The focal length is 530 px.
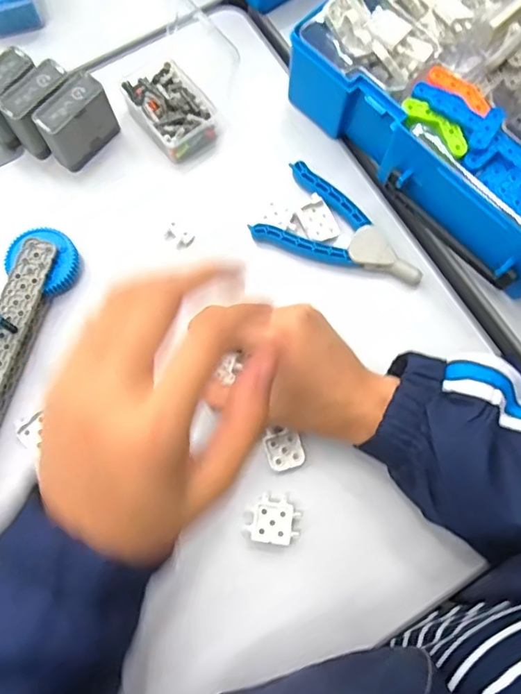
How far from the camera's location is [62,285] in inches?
15.56

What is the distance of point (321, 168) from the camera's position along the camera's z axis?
0.439 metres

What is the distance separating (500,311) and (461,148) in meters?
0.125

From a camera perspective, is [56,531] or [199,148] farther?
[199,148]

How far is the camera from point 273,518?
35.9 cm

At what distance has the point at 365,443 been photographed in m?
0.349

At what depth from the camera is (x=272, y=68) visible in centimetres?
45.6

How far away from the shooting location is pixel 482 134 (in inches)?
14.34

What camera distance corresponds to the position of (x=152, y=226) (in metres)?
0.423

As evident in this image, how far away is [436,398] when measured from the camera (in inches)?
13.03

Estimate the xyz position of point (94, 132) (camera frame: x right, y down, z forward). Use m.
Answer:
(-0.127, -0.164, 0.409)

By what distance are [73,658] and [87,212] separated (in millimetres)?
320

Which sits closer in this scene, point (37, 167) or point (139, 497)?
point (139, 497)

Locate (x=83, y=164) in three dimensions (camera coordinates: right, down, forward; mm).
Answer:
(-143, -147, 431)

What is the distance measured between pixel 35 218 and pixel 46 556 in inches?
11.65

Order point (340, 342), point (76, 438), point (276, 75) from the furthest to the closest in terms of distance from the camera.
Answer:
point (276, 75) → point (340, 342) → point (76, 438)

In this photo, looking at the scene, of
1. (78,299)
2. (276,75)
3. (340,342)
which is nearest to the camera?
(340,342)

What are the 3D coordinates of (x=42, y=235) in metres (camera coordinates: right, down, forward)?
(-0.160, -0.082, 0.393)

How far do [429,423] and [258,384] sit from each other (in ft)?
0.521

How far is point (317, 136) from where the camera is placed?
1.438 feet

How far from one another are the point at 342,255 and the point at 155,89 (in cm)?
20.0

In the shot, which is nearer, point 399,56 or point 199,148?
point 399,56

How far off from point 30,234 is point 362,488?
30.1 cm
